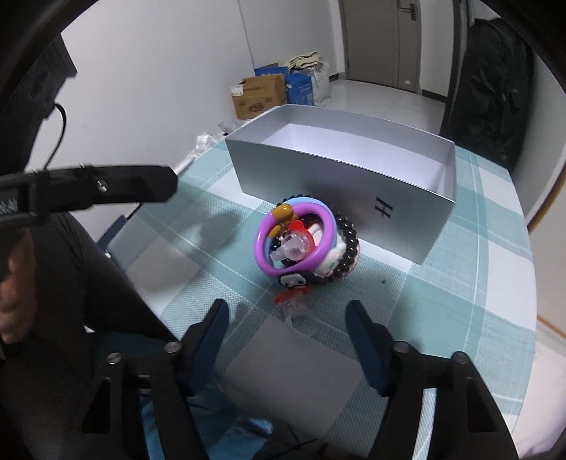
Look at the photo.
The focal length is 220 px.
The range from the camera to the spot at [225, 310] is 4.0 inches.
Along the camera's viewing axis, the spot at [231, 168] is 9.5 inches out.
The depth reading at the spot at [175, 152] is 36.3 inches.
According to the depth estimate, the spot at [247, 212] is 7.5 inches from the camera.
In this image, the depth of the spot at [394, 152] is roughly 7.1 inches.
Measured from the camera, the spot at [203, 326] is 3.2 inches away.
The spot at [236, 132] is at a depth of 6.8 inches.
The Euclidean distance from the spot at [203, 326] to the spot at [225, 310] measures 0.8 inches.
